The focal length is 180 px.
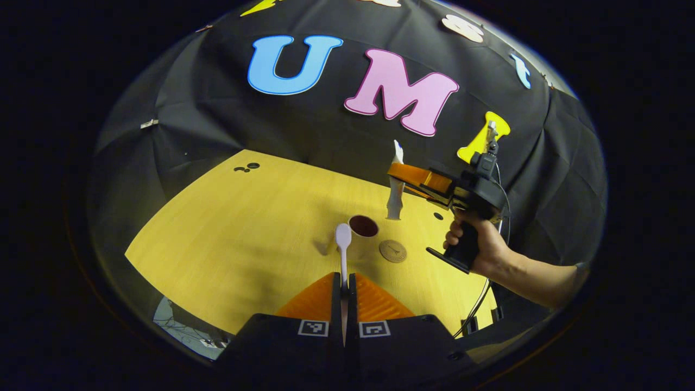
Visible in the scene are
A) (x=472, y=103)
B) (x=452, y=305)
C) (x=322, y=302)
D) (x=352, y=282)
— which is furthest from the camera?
(x=472, y=103)

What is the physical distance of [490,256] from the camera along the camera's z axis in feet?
0.524

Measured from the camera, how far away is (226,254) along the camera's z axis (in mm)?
302

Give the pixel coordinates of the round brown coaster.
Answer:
[393,251]

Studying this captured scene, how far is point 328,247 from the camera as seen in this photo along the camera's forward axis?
408 mm

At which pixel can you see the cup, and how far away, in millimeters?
(362, 227), 410 millimeters

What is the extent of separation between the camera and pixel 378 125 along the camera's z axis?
0.572 meters

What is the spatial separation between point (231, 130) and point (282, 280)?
0.699 metres

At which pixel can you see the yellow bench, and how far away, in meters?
[228,228], 0.360 meters

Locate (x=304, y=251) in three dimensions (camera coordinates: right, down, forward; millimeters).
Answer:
(-101, 140, 389)

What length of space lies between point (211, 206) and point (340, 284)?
479 millimetres

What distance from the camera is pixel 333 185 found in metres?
0.669

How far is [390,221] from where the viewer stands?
586 millimetres

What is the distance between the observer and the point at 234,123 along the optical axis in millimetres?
551

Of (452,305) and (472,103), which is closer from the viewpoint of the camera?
(452,305)

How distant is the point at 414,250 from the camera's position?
49.1cm

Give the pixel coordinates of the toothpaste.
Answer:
(396, 190)

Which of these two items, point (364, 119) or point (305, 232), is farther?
point (364, 119)

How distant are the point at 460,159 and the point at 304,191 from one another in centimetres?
66.4

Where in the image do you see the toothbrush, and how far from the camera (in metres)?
[342,244], 0.141 metres

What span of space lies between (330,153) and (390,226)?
395 millimetres

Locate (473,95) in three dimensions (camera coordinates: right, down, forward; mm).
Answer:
(481, -451, 407)
